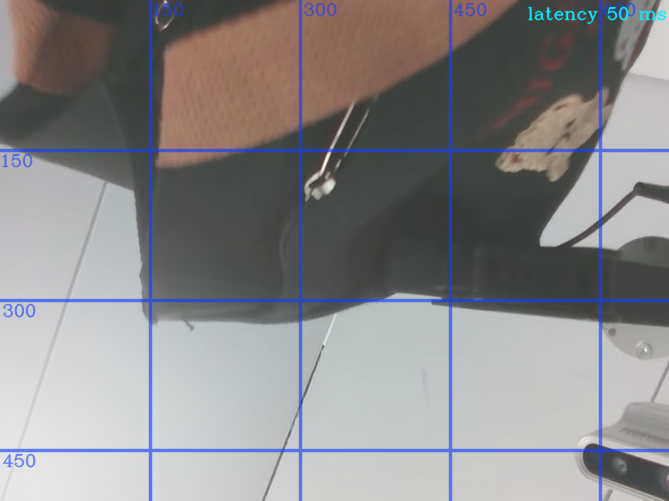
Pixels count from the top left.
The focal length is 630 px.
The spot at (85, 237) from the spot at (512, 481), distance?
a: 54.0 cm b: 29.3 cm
a
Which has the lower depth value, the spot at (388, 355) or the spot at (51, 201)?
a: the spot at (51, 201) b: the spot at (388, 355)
a
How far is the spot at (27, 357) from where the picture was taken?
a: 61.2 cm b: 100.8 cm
a
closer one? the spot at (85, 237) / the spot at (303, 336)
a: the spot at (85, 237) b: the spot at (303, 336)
a
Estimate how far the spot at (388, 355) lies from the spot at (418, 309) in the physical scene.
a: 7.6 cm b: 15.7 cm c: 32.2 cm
a
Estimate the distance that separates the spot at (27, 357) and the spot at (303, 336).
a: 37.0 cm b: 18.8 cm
a
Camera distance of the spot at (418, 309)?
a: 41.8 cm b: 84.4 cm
b
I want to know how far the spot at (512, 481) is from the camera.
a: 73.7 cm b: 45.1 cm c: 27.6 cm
a
